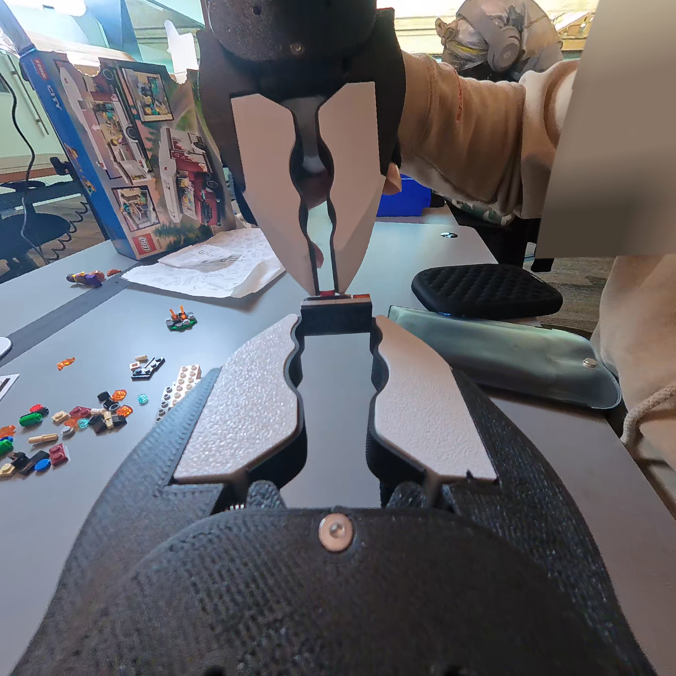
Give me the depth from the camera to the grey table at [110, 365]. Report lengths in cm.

I'd say 28.4 centimetres.

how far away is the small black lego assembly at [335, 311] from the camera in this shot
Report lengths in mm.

Estimated at 128 millimetres.

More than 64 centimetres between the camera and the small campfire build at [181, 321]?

No

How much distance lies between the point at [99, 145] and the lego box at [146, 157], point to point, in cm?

Close to 6.2 centimetres.

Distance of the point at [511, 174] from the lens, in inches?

Maybe 11.3 inches.

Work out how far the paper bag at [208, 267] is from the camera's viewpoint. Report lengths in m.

Maybe 0.458 metres.

